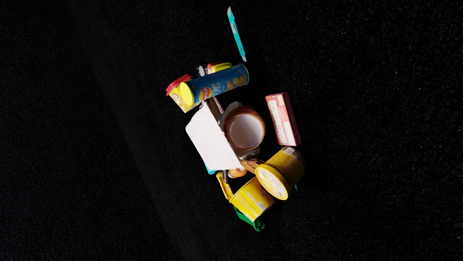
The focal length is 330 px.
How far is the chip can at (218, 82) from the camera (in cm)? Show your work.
Edges: (181, 96), (249, 73)
Actual span across the view ≈ 21.7 cm
Span in pixels = √((249 - 181)² + (96 - 73)²) = 72 px
Distance from the camera = focal length · actual span / span in pixels = 330 · 21.7 / 72 = 99.5 cm
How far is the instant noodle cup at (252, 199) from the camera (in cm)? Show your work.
Edges: (239, 211), (265, 189)
Actual span across the view ≈ 11.7 cm
Span in pixels = √((265 - 239)² + (211 - 189)²) = 34 px
Distance from the camera = focal length · actual span / span in pixels = 330 · 11.7 / 34 = 113.6 cm
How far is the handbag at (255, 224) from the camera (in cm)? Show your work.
Edges: (234, 206), (263, 229)
Actual span across the view ≈ 14.9 cm
Span in pixels = √((263 - 234)² + (229 - 206)²) = 37 px
Distance from the camera = focal length · actual span / span in pixels = 330 · 14.9 / 37 = 132.9 cm
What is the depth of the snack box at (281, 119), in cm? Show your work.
Edges: (276, 93), (291, 145)
Actual span across the view ≈ 15.5 cm
Span in pixels = √((291 - 276)² + (145 - 93)²) = 54 px
Distance from the camera = focal length · actual span / span in pixels = 330 · 15.5 / 54 = 94.7 cm
